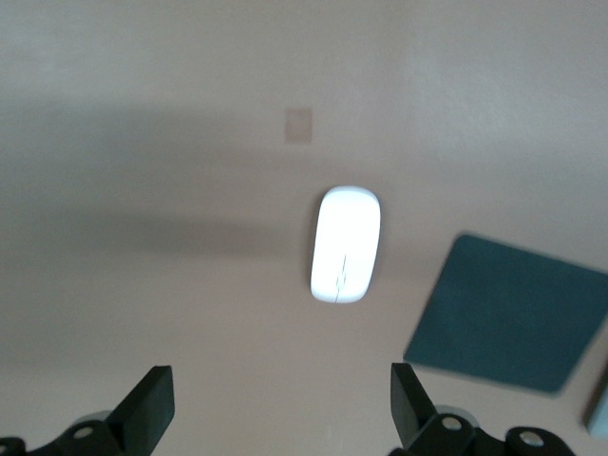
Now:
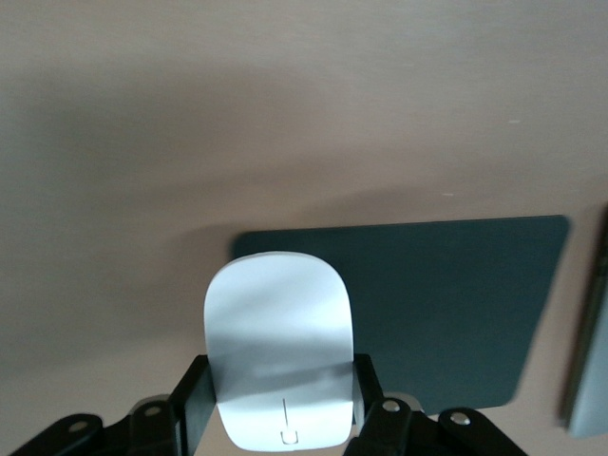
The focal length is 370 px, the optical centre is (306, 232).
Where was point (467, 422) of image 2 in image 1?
on the gripper
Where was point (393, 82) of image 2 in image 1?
[565, 179]
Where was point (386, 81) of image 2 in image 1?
[562, 177]
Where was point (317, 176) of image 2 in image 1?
[511, 212]
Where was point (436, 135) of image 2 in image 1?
[574, 210]
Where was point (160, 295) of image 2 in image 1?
[405, 249]
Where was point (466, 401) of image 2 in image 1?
[530, 381]
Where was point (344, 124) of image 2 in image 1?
[535, 191]
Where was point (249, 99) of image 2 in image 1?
[499, 165]
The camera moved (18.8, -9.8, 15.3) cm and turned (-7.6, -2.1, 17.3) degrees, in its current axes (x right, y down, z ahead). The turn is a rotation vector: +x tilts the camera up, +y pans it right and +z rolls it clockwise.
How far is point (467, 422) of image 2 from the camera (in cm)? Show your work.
Same point in image 1: it moves with the camera, so can't triangulate
Depth by eye ≈ 10.1 cm
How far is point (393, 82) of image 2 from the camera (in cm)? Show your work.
Same point in image 1: (565, 179)
Lens distortion: small
With the camera's turn undone = (565, 179) rotated by (7.6, 2.1, -17.3) degrees = (560, 43)
Shift in x = 560 - 393 = 167 px
Pixels from centre = 560 - 306 = 254 px
Depth = (focal length × move right - pixels from centre × move ahead) / shift = (370 × 18.8 - 254 × 15.3) / 167 = (6956 - 3886.2) / 167 = 3069.8 / 167 = 18.4 cm
